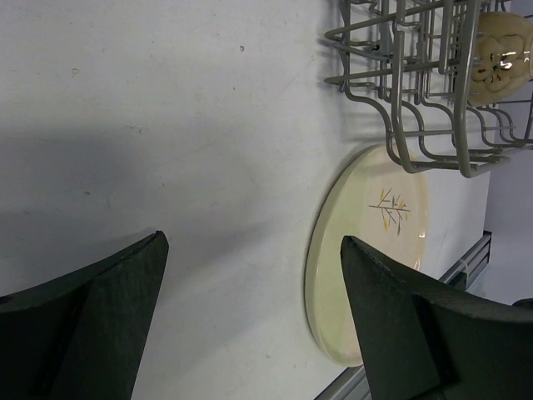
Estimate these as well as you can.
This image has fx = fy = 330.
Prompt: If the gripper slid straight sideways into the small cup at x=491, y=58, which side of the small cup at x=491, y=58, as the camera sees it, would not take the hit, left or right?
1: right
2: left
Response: 1

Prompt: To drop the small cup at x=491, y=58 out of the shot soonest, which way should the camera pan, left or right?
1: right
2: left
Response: 2

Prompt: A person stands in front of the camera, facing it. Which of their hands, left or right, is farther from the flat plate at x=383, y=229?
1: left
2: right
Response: 2

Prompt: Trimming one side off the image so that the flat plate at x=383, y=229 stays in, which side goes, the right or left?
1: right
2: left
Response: 2

